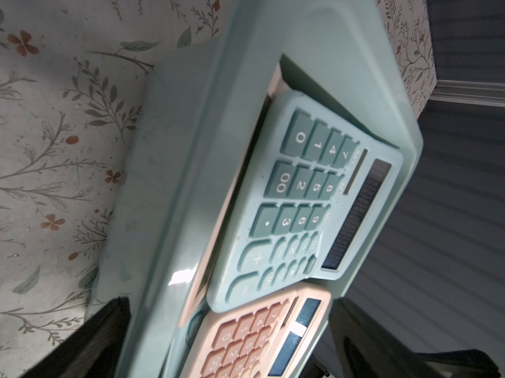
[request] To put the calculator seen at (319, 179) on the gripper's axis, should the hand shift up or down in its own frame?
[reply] Up
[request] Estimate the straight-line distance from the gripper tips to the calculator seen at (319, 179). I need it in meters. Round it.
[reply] Roughly 0.08 m
